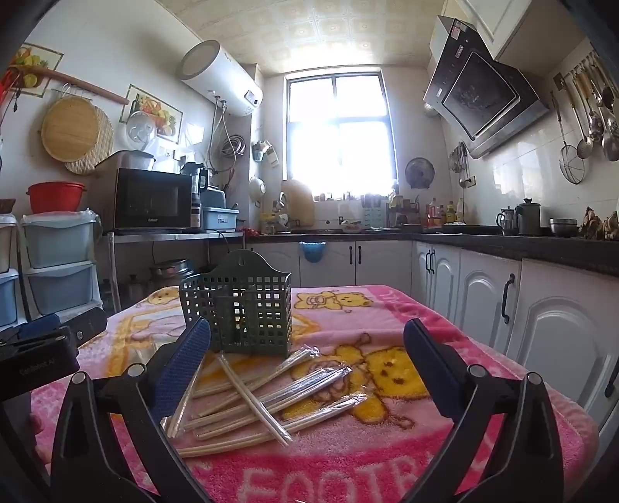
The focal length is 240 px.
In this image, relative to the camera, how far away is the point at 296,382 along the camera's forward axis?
26.7cm

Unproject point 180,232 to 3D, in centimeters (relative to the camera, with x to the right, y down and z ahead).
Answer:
(-67.9, -11.7, 113.7)

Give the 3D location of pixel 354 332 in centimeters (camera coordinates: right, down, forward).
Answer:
(8.4, 13.7, 39.6)

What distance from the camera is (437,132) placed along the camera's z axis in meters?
1.920

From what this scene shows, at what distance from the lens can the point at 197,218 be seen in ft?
4.149

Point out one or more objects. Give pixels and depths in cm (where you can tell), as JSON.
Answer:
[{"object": "dark green perforated utensil holder", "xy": [242, 312], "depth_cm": 33.8}, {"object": "pink bear-print blanket", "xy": [387, 445], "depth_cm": 15.3}, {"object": "dark counter", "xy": [503, 248], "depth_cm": 44.9}, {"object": "bright window", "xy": [341, 136]}]

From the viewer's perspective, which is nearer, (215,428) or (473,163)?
(215,428)

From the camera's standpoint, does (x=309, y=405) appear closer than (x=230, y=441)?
No

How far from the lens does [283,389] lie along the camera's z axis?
25.1 centimetres

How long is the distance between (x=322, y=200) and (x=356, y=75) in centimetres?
164.7

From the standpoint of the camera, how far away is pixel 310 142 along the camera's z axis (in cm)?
235.5

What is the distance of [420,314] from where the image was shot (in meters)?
0.473

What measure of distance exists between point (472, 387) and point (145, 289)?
137.8 cm

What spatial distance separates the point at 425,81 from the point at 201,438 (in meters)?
3.090

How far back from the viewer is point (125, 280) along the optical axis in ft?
3.386

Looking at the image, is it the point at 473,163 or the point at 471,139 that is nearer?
the point at 471,139

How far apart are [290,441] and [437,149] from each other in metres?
2.509

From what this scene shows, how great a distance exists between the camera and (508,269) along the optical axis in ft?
1.433
